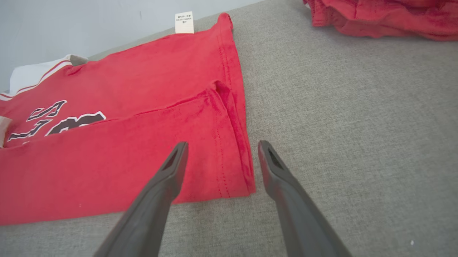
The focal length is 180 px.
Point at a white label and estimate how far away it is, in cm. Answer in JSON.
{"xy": [183, 18], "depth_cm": 24.3}
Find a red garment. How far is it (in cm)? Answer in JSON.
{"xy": [361, 18], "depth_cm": 14.7}
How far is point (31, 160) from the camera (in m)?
0.175
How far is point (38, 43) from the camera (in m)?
0.436
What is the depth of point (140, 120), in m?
0.172
